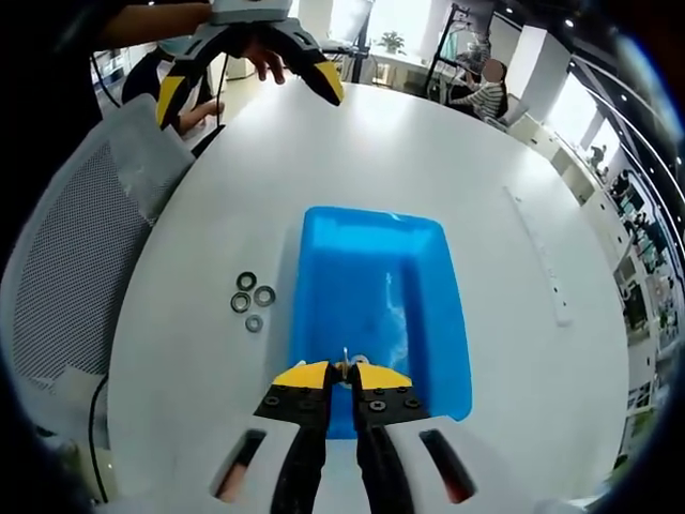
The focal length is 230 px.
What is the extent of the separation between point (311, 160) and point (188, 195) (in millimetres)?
180

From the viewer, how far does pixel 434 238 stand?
0.643 ft

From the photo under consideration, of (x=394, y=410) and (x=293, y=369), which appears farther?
(x=293, y=369)

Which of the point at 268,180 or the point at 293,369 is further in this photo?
the point at 268,180

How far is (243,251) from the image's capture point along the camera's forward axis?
0.210 m

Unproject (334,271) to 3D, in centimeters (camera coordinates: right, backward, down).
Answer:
(-0.9, -21.0, 0.9)

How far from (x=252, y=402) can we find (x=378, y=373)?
116 millimetres

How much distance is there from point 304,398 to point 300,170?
278 mm

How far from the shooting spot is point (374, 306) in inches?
7.82

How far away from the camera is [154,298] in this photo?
0.168m

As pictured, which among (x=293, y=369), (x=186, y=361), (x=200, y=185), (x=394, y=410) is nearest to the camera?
(x=394, y=410)

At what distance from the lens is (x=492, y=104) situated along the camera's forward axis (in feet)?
4.325

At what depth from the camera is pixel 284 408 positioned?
6.4 cm

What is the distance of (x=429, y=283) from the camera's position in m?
0.195

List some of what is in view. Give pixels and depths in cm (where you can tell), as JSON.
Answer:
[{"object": "mesh chair", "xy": [64, 278]}, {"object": "blue container", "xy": [375, 221], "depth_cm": 19.0}]

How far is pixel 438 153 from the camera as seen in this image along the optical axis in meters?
0.373

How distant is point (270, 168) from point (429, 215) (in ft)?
0.729

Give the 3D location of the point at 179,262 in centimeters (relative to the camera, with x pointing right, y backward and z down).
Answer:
(-17.3, -19.2, 0.1)
